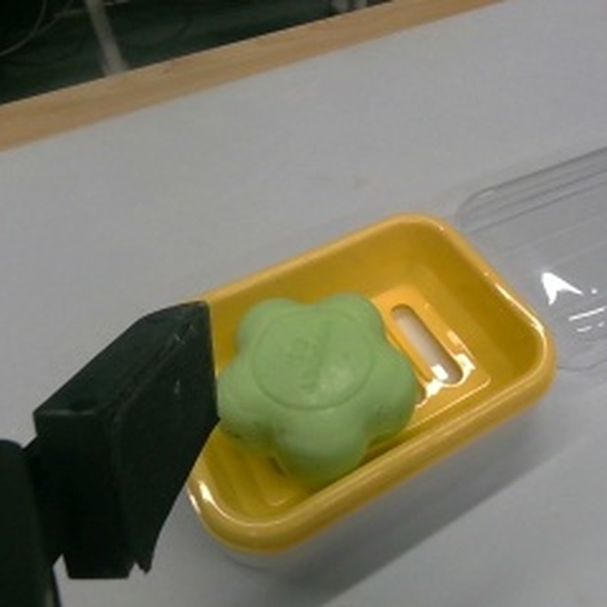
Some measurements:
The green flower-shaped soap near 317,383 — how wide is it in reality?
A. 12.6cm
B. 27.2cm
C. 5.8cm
C. 5.8cm
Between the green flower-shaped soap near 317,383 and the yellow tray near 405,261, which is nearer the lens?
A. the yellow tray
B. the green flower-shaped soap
B. the green flower-shaped soap
